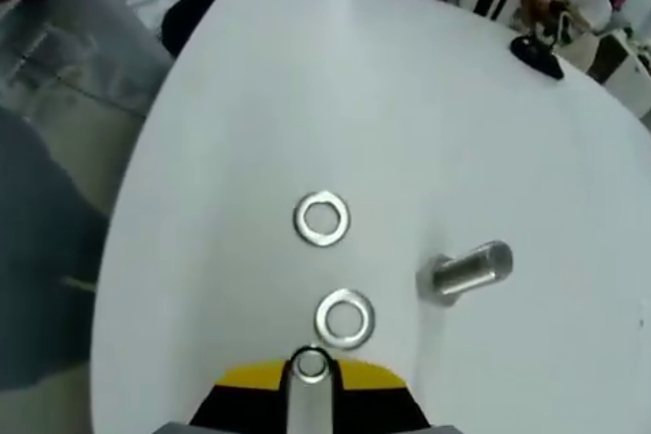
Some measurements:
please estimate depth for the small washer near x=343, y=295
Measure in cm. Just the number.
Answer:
16.5
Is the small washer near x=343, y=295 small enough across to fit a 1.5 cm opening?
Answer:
nope
